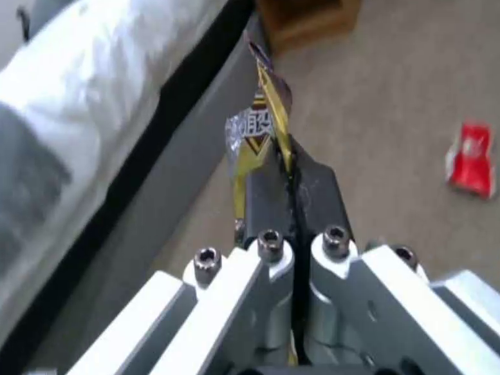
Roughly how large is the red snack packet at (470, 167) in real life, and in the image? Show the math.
Physical span ~ 14.5 cm
Opposite edges: (470, 123), (470, 192)
Apparent span = 192 - 123 = 69 px
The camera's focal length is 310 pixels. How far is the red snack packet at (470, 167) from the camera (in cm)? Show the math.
Depth = focal length * physical span / apparent span = 310 * 14.5 / 69 = 65.1 cm
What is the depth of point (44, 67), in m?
0.750
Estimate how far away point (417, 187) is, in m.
0.743
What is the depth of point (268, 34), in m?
1.562
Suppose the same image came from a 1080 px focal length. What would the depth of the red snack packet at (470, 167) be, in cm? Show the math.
Depth = focal length * physical span / apparent span = 1080 * 14.5 / 69 = 227.0 cm
